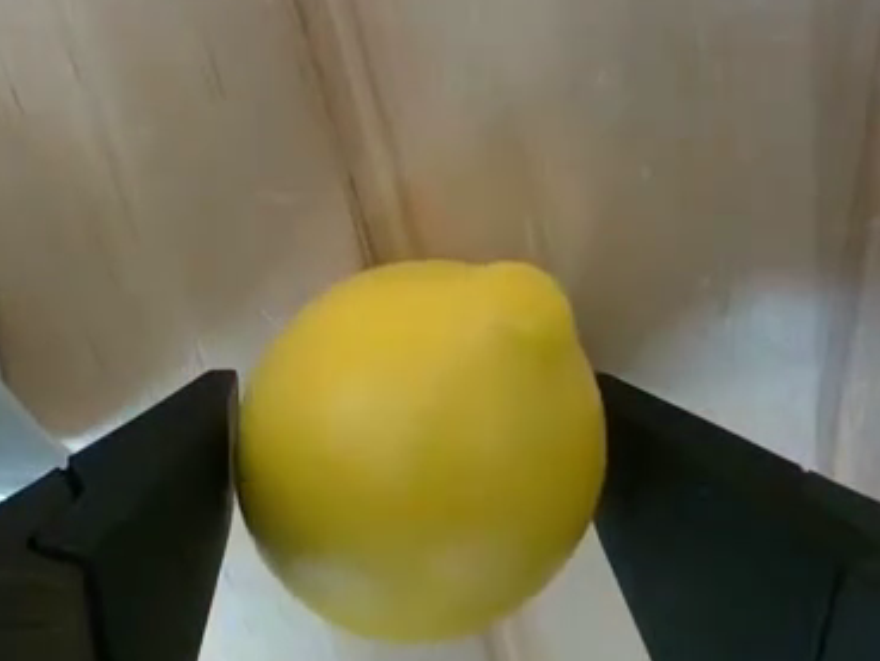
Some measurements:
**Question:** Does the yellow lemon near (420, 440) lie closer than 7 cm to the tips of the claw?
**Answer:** Yes.

